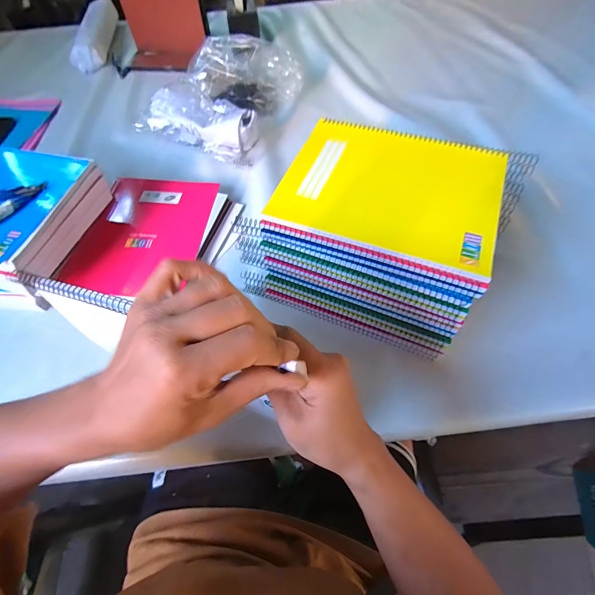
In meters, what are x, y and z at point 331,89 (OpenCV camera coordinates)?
(0.075, -0.471, 0.737)

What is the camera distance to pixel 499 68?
73.8cm

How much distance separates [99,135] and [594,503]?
1.466 meters

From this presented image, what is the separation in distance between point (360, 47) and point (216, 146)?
0.512 meters

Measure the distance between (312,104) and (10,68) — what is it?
2.819ft

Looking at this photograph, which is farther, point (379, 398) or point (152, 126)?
point (152, 126)

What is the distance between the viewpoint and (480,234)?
0.343 meters

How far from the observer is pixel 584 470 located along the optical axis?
2.889 ft

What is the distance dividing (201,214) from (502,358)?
1.689 ft

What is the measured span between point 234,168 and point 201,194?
0.328ft

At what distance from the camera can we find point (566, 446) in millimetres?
950

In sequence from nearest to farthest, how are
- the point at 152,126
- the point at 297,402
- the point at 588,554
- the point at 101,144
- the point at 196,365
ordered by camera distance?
the point at 196,365 < the point at 297,402 < the point at 152,126 < the point at 101,144 < the point at 588,554

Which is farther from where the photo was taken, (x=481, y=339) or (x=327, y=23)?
(x=327, y=23)

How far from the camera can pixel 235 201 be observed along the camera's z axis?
58.1 centimetres

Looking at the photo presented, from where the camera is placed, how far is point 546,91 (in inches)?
27.08

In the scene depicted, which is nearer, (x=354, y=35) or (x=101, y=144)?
(x=101, y=144)

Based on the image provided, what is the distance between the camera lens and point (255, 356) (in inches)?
6.24

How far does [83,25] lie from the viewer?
0.849m

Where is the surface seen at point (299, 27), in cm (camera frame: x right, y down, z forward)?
(0.3, -75.5, 91.1)

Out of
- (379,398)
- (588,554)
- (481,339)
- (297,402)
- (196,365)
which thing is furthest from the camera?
(588,554)

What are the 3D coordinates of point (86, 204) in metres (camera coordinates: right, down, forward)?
(-0.312, -0.137, 0.468)

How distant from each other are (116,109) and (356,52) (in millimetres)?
607

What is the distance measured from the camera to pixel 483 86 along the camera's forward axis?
28.03 inches
